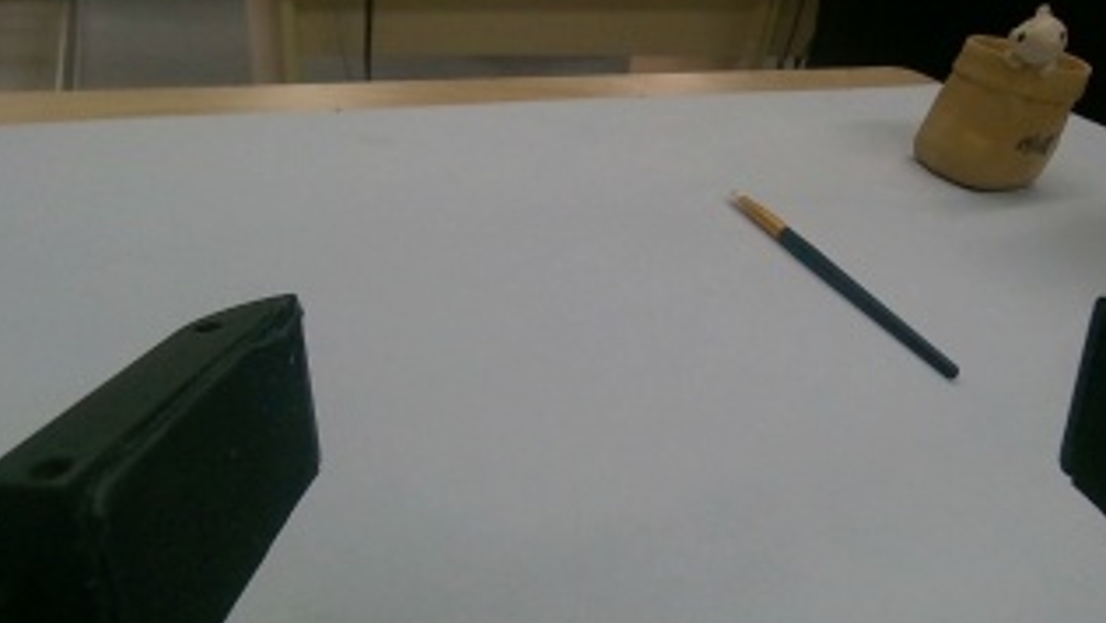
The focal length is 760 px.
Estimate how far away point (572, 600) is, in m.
0.187
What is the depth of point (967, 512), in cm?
23.2
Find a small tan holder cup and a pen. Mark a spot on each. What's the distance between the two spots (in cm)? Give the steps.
Small tan holder cup: at (988, 138), depth ~ 44.4 cm
Pen: at (750, 208), depth ~ 37.7 cm
Gap across the image ~ 16.2 cm
Depth gap = 44.4 - 37.7 = 6.7 cm
Distance = sqrt(gap across the image**2 + depth gap**2) = sqrt(16.2**2 + 6.7**2) = 17.5 cm
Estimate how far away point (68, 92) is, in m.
0.418
